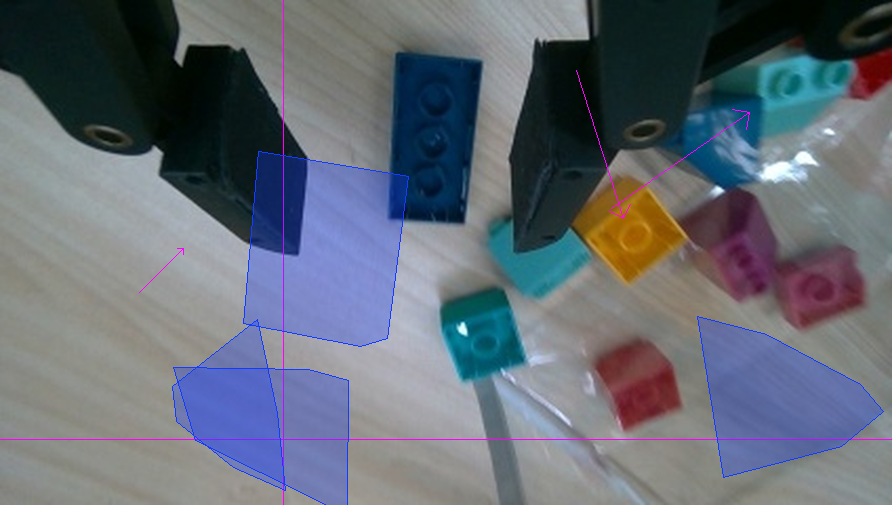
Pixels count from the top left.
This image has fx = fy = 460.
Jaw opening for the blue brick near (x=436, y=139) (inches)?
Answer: Approx. 1.3in
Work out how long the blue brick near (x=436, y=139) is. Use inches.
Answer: Approx. 2.4in
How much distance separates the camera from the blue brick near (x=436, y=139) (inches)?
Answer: Approx. 7.0in
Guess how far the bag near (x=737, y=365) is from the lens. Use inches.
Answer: Approx. 9.7in
